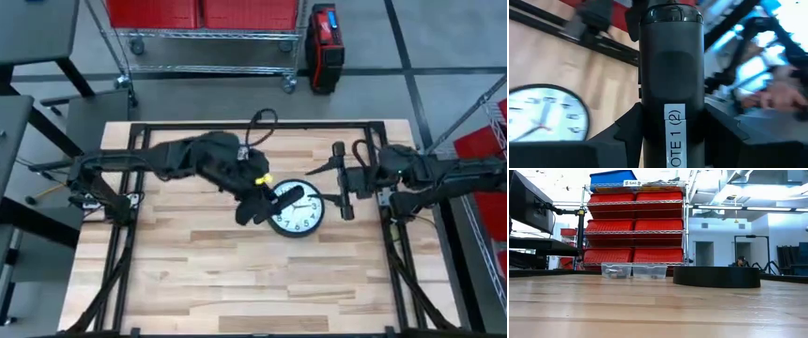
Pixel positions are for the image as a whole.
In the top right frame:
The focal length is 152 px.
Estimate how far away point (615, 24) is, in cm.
60.9
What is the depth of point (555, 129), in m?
0.330
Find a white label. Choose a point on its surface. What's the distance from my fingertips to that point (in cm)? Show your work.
Where the fingertips would meet: pixel (673, 111), depth ≈ 11.0 cm
White label: pixel (675, 140), depth ≈ 8.5 cm
Ahead = object depth - fingertip depth = 8.5 - 11.0 = -2.5 cm
Right of the fingertips ≈ -0.1 cm
Down from the fingertips ≈ 1.2 cm
Distance = √(ahead² + right² + down²) = √((-2.5)² + (-0.1)² + 1.2²) = 2.8 cm
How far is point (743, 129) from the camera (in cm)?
6.7
